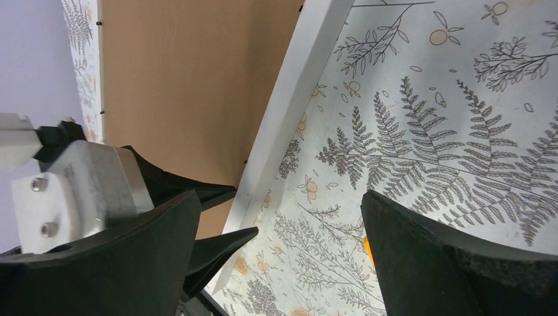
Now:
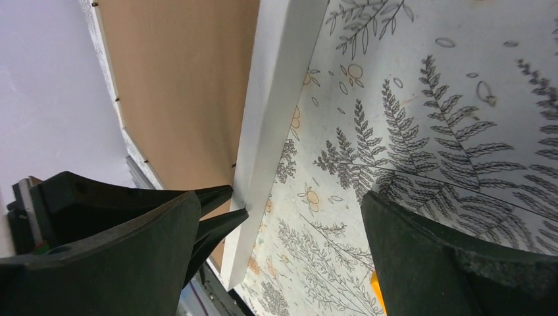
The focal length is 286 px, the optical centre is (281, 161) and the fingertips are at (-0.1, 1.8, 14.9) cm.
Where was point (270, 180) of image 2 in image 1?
[272, 176]
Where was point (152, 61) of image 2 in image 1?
[162, 75]
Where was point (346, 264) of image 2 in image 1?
[338, 241]
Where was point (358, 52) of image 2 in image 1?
[357, 73]
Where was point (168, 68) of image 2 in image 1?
[181, 81]
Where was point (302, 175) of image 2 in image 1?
[303, 169]
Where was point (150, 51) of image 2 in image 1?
[162, 66]
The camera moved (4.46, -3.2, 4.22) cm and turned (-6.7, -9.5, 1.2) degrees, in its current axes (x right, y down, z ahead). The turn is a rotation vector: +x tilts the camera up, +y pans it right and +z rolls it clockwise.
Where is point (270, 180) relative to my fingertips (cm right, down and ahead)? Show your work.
Match in image 1: (272, 176)
Lens distortion: small
Without the rotation = (272, 176) rotated by (6.7, 9.5, -1.2) degrees = (320, 142)
Parallax in x = 320 - 270 = 50 px
Pixels from centre = 320 - 281 = 39 px
Depth = (focal length · move right - pixels from centre · move ahead) / parallax = (286 · 4.46 - 39 · 4.22) / 50 = (1275.56 - 164.58) / 50 = 1110.98 / 50 = 22.2 cm
Right of the camera = (x - centre x) · depth / focal length = (270 - 281) · 22.2 / 286 = -0.9 cm
Down from the camera = (y - centre y) · depth / focal length = (180 - 161) · 22.2 / 286 = 1.5 cm
From the fingertips = (right, down, depth) - fingertips = (-0.9, 1.5, 22.2) - (-0.1, 1.8, 14.9) = (-0.8, -0.3, 7.3) cm
If I closed now, would that point be between the fingertips? no
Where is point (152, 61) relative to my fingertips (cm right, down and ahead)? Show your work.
Match in image 1: (162, 75)
Lens distortion: small
Without the rotation = (162, 75) rotated by (6.7, 9.5, -1.2) degrees = (209, 45)
Parallax in x = 209 - 152 = 57 px
Pixels from centre = 209 - 281 = -72 px
Depth = (focal length · move right - pixels from centre · move ahead) / parallax = (286 · 4.46 - (-72) · 4.22) / 57 = (1275.56 - (-303.84)) / 57 = 1579.4 / 57 = 27.7 cm
Right of the camera ≈ -12.7 cm
Down from the camera ≈ -9.8 cm
From the fingertips = (right, down, depth) - fingertips = (-12.7, -9.8, 27.7) - (-0.1, 1.8, 14.9) = (-12.6, -11.6, 12.8) cm
If I closed now, would that point be between the fingertips? no
